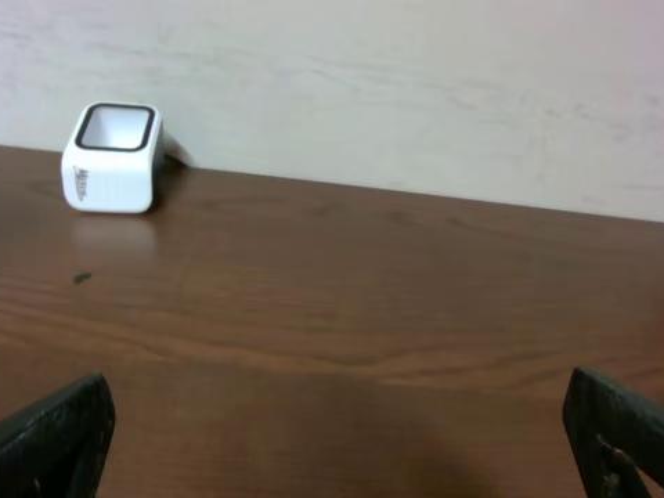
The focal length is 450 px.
1. How much farther forward along the tool axis is the small white box seen at x=115, y=157 than the fingertips? Measure in inches. A rough figure will do. Say it as you would aloud.
Fifteen inches.
2. Right or left: which way to slide the gripper toward the small white box seen at x=115, y=157?
Left.
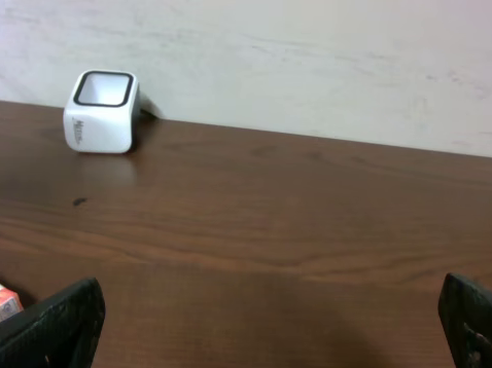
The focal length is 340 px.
3. How much farther forward along the tool axis is the white barcode scanner seen at x=102, y=108 than the fingertips? Measure in inches. A rough figure will do. Say it as you would aloud.
Fifteen inches.
4. Right or left: which way to slide the gripper toward the white barcode scanner seen at x=102, y=108?
Left.
